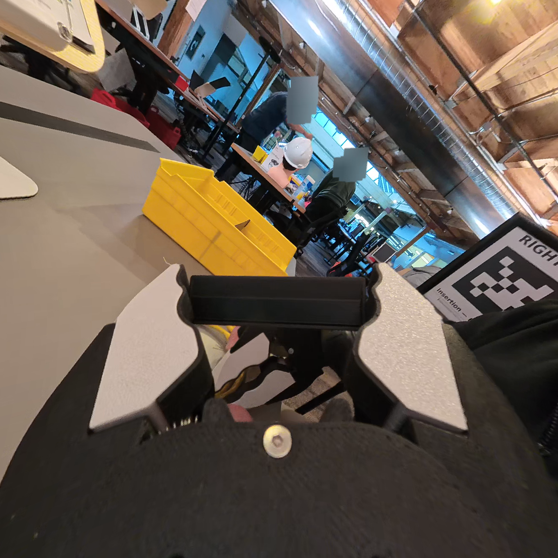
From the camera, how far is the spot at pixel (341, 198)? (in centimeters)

243.4 cm or so.

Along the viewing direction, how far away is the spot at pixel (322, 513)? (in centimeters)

Estimated at 4.0 cm.

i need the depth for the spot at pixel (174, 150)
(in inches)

It's 134.8 in away.

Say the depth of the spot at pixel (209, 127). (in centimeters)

About 412.8 cm.

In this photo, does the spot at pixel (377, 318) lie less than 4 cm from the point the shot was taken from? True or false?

false

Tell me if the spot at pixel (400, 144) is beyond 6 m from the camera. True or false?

false

